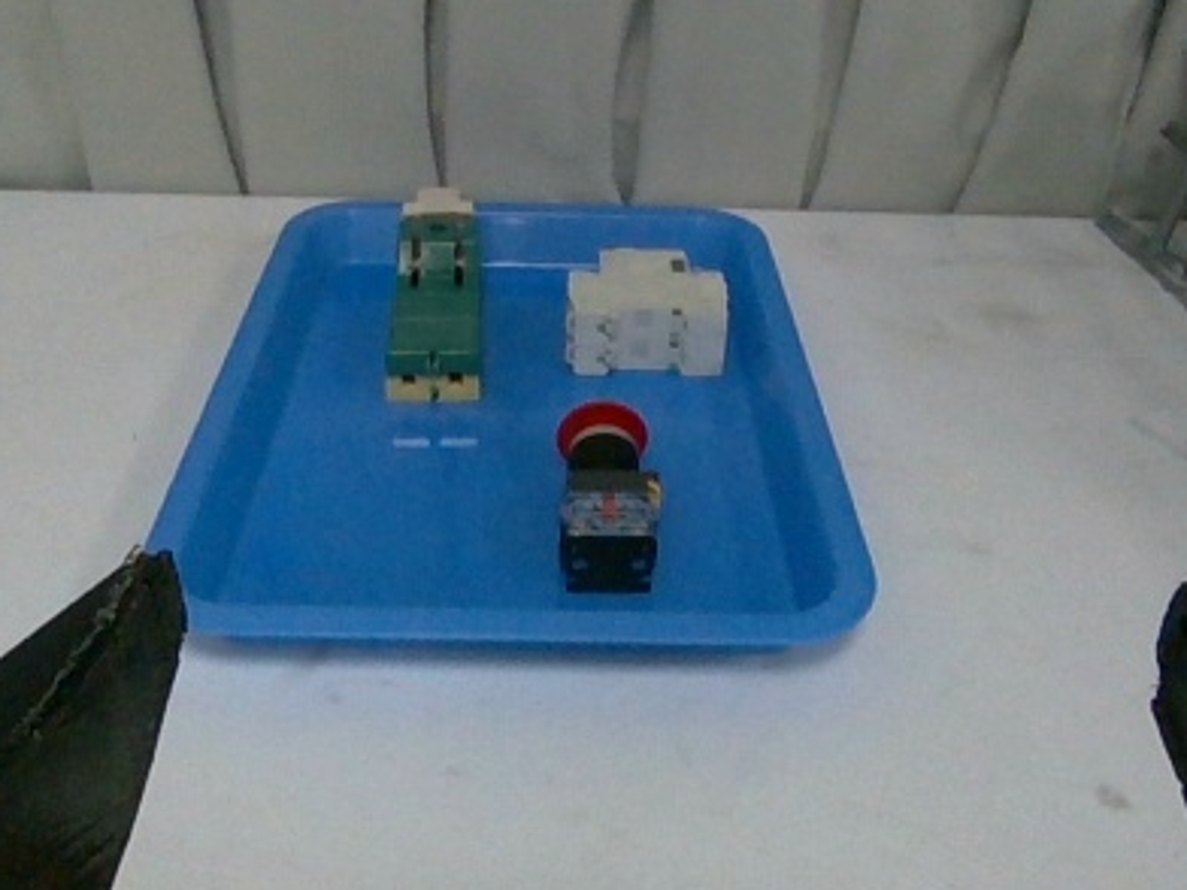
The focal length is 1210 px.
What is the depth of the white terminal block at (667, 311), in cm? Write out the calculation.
True span: about 7.5 cm
Edges: (567, 311), (725, 311)
Span in pixels = 725 - 567 = 158 px
Distance from the camera = focal length * true span / span in pixels = 1210 * 7.5 / 158 = 57.4 cm
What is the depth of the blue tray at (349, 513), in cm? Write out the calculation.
True span: about 26.0 cm
Edges: (196, 421), (829, 429)
Span in pixels = sqrt((829 - 196)^2 + (429 - 421)^2) = 633 px
Distance from the camera = focal length * true span / span in pixels = 1210 * 26.0 / 633 = 49.7 cm
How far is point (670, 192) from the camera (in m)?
0.737
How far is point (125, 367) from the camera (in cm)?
58.7
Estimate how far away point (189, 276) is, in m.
0.664
